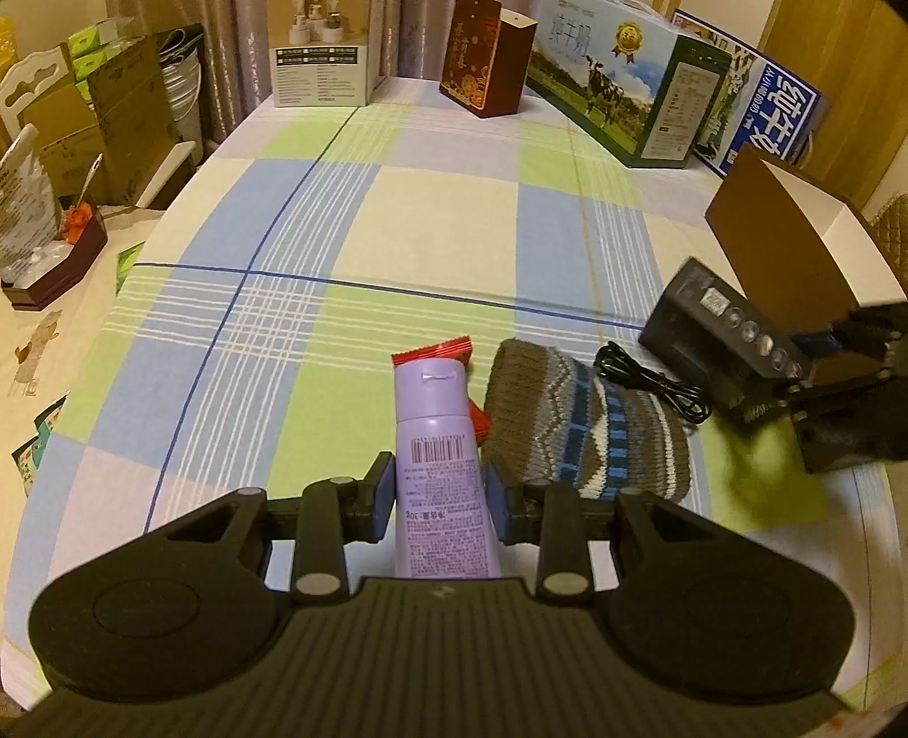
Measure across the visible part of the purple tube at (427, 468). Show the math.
True size ~ 2.9 cm
Edge pixels: (396, 468), (480, 468)
Size in pixels = 480 - 396 = 84 px
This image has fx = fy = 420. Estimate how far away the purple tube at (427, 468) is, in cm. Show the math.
Distance = focal length * true size / size in pixels = 420 * 2.9 / 84 = 14.5 cm
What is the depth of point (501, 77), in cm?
45.6
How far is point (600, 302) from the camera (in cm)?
33.7
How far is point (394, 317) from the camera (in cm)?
30.7
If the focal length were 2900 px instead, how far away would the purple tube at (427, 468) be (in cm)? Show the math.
Distance = focal length * true size / size in pixels = 2900 * 2.9 / 84 = 100.1 cm
